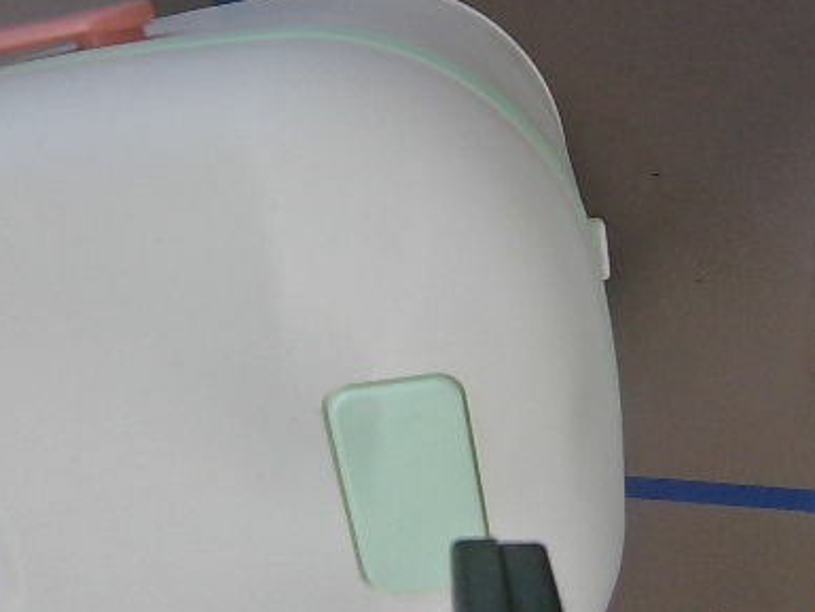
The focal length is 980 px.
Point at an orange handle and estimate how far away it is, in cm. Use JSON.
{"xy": [104, 26], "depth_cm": 19.8}
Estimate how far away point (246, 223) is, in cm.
16.7
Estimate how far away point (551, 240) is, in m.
0.177
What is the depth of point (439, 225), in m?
0.168
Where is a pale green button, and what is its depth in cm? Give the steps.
Location: (401, 433)
Edge pixels: (343, 495), (477, 472)
Span in pixels = √((477 - 343)² + (495 - 472)²) = 136 px
Physical span ≈ 2.5 cm
Depth = focal length × physical span / span in pixels = 980 × 2.5 / 136 = 18.0 cm
